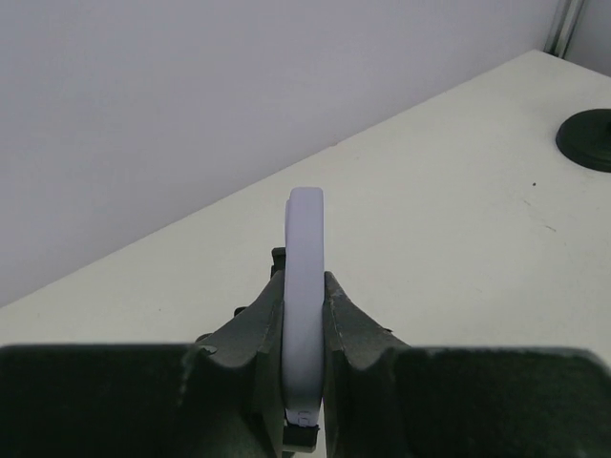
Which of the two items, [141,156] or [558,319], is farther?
[141,156]

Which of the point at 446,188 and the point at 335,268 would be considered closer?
the point at 335,268

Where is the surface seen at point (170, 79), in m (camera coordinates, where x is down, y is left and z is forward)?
(-0.171, 0.151, 0.409)

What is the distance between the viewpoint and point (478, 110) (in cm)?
56.2

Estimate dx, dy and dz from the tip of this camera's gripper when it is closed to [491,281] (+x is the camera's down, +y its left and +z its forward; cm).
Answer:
(3.0, -19.1, 23.5)

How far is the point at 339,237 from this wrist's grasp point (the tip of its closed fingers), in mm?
311

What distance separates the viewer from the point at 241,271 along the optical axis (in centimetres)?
45.1

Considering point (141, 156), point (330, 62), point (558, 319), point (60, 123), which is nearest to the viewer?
point (558, 319)

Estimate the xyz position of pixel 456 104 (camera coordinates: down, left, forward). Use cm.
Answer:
(-20.4, -23.3, 58.0)

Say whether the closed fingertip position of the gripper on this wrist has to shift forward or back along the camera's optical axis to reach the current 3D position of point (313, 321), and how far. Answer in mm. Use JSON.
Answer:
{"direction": "back", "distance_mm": 42}

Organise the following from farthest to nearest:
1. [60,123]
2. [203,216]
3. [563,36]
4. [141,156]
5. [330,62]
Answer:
[563,36]
[203,216]
[330,62]
[141,156]
[60,123]

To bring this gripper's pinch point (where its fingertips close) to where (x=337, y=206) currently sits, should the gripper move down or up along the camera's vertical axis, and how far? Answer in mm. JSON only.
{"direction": "up", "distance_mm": 54}

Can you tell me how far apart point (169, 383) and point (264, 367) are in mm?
35

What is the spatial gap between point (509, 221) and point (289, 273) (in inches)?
15.40

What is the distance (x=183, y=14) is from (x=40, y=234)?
30.9 cm

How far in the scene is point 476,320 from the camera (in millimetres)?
362

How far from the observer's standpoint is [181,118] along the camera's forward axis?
0.44 m

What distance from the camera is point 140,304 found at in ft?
1.47

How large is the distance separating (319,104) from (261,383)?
1.640 ft

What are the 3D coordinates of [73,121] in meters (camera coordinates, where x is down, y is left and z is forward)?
(-0.119, 0.247, 0.390)

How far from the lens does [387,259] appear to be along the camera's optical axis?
1.393 feet

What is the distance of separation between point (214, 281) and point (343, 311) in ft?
1.22

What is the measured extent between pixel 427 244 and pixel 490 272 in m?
0.07

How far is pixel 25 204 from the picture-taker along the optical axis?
422 millimetres

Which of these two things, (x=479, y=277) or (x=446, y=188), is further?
(x=446, y=188)

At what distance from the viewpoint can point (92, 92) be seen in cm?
38.1

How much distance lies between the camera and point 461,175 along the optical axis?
485 millimetres
